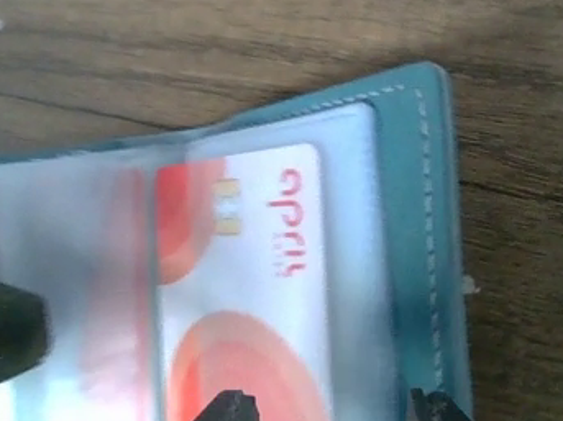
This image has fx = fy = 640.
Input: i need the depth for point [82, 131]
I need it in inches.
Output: 7.1 inches.
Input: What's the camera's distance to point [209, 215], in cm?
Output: 13.1 centimeters.
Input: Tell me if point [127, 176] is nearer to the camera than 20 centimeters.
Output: Yes.
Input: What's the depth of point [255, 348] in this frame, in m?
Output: 0.122 meters.
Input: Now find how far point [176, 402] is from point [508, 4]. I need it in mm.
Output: 107 millimeters.
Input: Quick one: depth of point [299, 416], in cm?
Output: 11.4 centimeters.
